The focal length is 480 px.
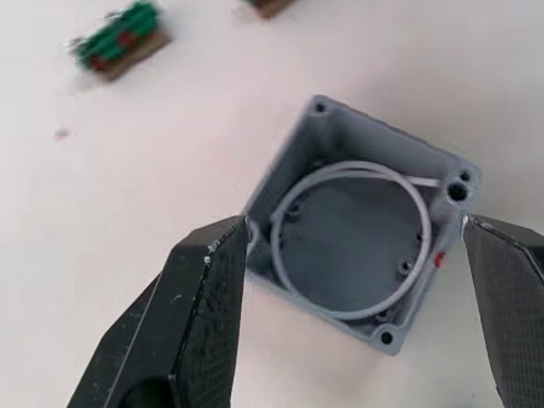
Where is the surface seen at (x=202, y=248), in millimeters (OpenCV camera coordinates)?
(-11, 7, 77)

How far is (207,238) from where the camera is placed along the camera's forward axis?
0.271ft

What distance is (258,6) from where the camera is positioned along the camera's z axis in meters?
0.248

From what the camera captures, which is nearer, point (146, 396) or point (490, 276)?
point (146, 396)

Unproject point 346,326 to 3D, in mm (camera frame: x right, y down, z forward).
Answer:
(26, 42, 164)

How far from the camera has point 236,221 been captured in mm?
98

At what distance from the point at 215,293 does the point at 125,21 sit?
0.685 ft

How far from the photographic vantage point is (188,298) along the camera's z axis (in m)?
0.068

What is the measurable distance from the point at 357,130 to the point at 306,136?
0.020 meters

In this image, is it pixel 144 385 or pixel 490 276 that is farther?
pixel 490 276

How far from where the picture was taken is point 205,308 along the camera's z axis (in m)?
0.070

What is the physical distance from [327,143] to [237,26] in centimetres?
10.2

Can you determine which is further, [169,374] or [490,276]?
[490,276]

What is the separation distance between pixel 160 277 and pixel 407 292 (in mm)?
117

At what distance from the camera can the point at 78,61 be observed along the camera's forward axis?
257 mm

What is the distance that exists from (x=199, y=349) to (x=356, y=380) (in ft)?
0.460

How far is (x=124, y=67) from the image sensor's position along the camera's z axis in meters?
0.256

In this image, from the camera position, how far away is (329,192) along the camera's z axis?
0.207 m

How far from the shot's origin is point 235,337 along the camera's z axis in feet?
0.285

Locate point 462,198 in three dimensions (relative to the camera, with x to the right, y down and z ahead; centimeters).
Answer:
(6.7, -0.2, 16.5)

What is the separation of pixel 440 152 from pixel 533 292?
104mm
